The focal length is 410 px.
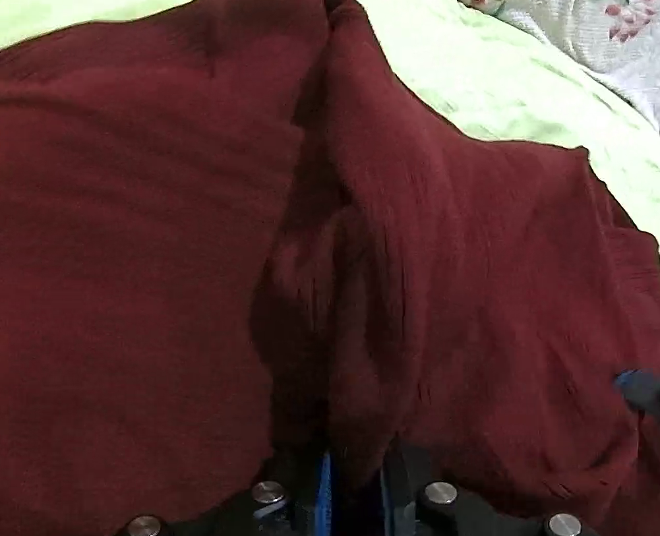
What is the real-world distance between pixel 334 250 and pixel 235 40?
4.21 inches

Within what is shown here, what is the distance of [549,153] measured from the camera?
0.225m

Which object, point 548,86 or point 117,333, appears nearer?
point 117,333

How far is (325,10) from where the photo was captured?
164mm

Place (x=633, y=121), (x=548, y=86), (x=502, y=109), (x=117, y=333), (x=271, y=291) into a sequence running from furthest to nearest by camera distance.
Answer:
(x=633, y=121)
(x=548, y=86)
(x=502, y=109)
(x=271, y=291)
(x=117, y=333)

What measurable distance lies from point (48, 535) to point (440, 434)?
0.116 m

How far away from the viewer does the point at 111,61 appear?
0.405ft

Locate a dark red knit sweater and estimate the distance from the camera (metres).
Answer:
(107, 263), 0.097 metres

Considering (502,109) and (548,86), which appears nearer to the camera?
(502,109)

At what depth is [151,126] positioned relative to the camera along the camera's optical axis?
11.3 centimetres

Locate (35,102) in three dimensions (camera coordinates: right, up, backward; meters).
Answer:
(-0.094, 0.056, -0.097)

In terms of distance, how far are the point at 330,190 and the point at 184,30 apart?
0.100 meters

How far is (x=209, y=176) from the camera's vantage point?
0.120 m

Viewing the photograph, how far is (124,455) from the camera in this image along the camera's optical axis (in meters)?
0.080

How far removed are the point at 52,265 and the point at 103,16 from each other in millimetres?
123

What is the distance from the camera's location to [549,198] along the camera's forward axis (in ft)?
0.658

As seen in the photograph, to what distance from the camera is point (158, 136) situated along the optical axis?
113mm

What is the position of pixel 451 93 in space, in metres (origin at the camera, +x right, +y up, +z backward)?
(0.082, 0.122, -0.256)
